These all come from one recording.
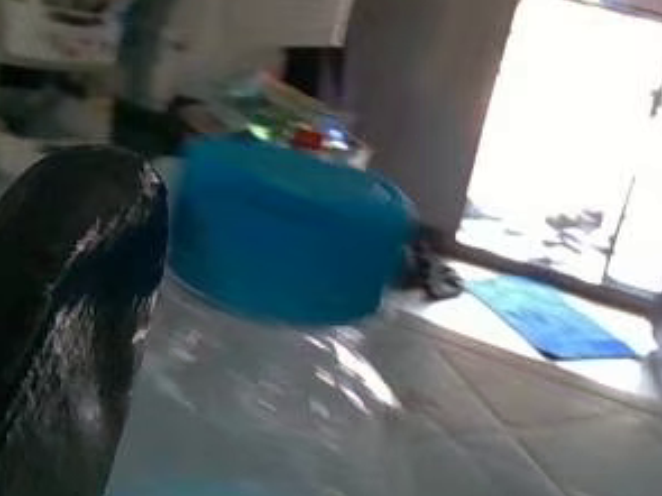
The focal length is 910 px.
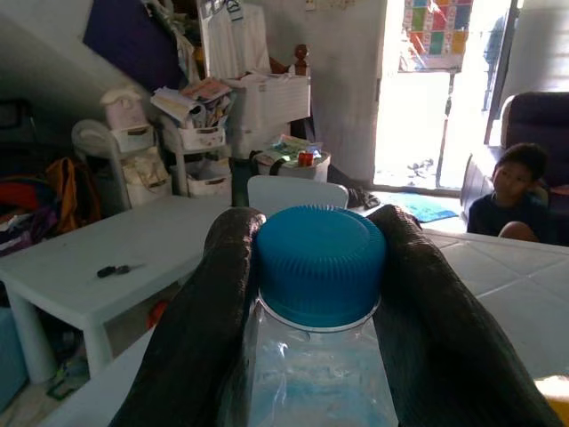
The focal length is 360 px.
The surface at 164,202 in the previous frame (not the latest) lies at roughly 10.0 centimetres from the camera.
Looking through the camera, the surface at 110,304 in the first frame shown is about 8.3 centimetres away.
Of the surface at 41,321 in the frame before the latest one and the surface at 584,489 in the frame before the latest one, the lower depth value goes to the surface at 41,321 in the frame before the latest one.
